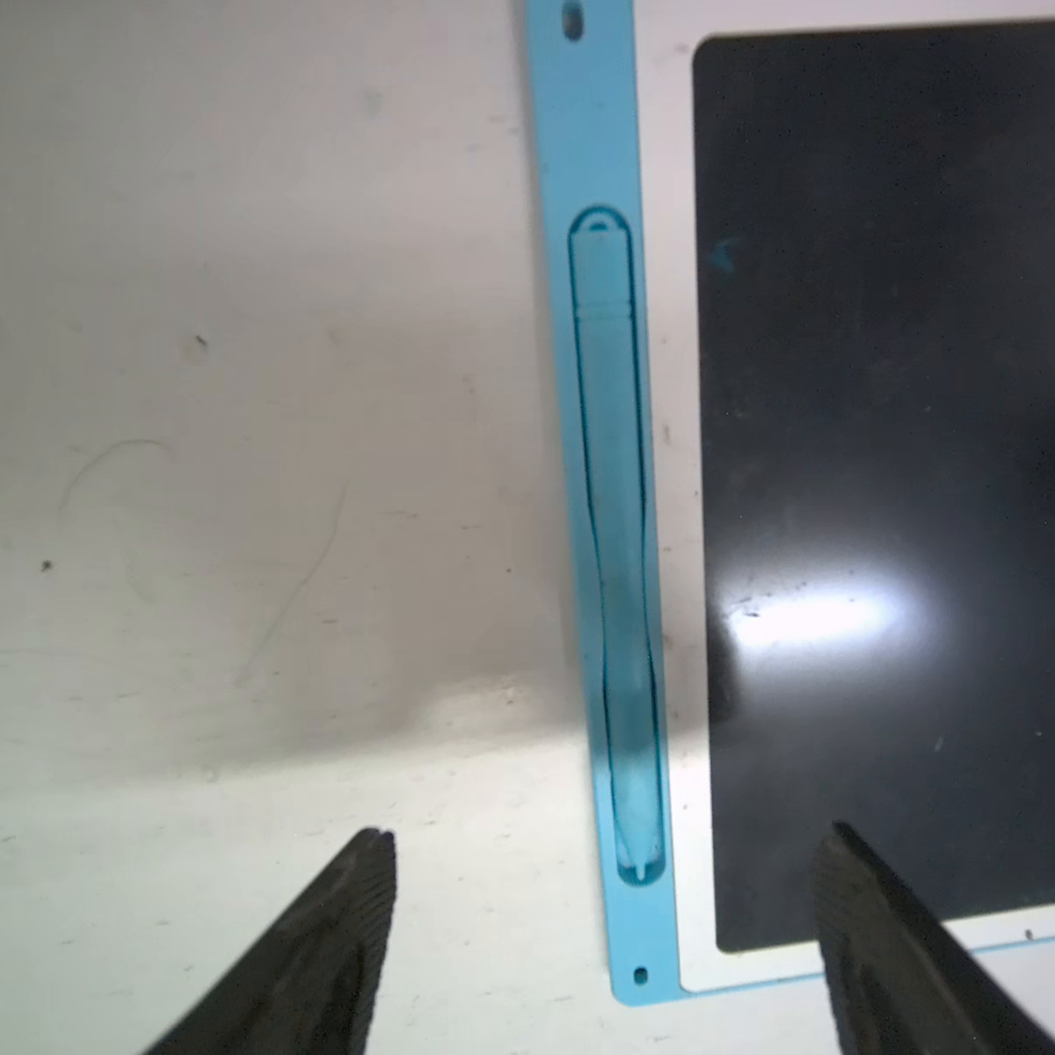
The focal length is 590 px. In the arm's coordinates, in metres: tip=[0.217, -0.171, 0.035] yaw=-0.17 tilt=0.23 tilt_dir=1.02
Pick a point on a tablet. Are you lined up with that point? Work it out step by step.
Tablet: at (1000, 283)
Where the gripper would land: (595, 745)
Offset right in the picture ≈ 0.072 m
Offset up in the picture ≈ 0.084 m
Picture right, in the arm's axes = (cos(yaw), sin(yaw)) = (cos(-0.17), sin(-0.17)) = (0.986, -0.169)
Picture up, in the arm's axes = (-sin(yaw), cos(yaw)) = (0.169, 0.986)
Move = offset right * picture right + offset up * picture up = 0.072 * (0.986, -0.169) + 0.084 * (0.169, 0.986) = (0.085, 0.071) m
New position = tip + move = (0.217, -0.171) + (0.085, 0.071) = (0.302, -0.100) m
Length of the move = sqrt(0.085^2 + 0.071^2) = 0.111 m
Lined up (within 0.02 m)? 0.111 >= 0.02, so no
